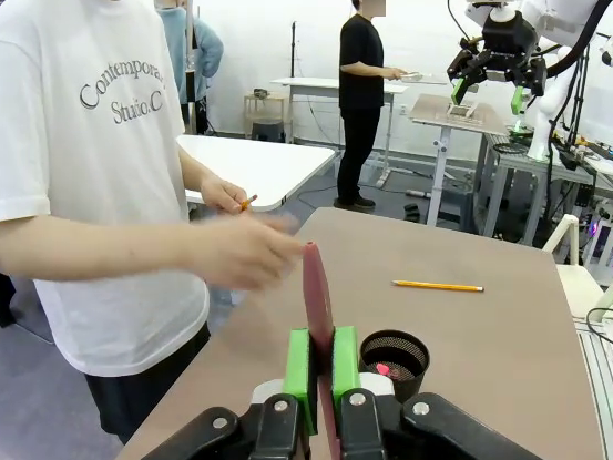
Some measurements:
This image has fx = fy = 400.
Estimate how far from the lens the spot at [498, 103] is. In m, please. 3.536
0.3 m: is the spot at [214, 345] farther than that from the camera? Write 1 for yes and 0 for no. 1
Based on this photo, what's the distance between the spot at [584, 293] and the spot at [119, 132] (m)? 1.302
